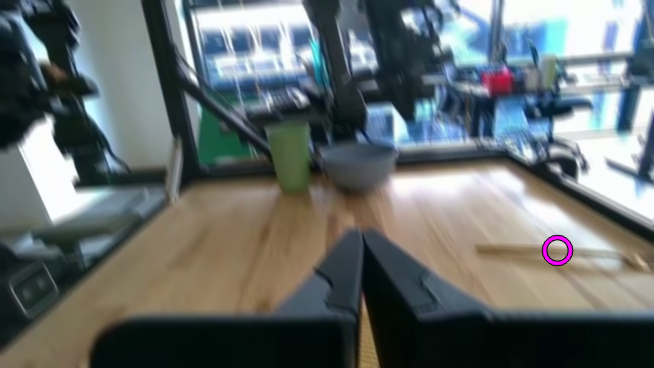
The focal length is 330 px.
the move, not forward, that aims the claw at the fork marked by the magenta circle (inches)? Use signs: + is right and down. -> (10.4, 6.4)
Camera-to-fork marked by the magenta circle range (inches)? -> 15.9
